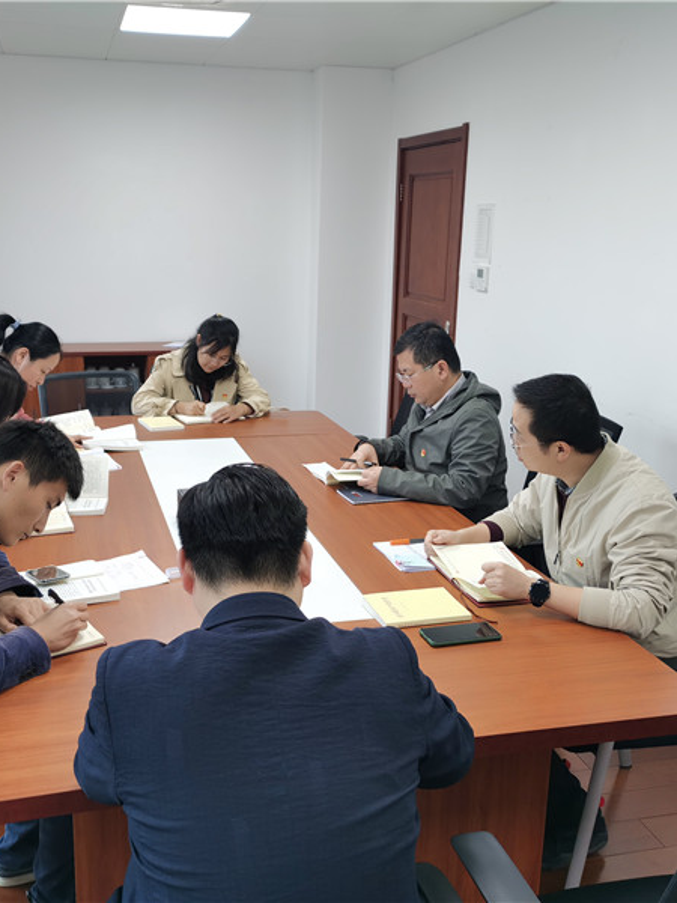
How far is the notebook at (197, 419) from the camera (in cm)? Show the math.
Opposite edges: (177, 421), (229, 403)
Actual span: about 24.8 cm
Span in pixels = sqrt((229 - 177)^2 + (421 - 403)^2) = 55 px
Focal length: about 940 px
Depth = focal length * actual span / span in pixels = 940 * 24.8 / 55 = 423.9 cm
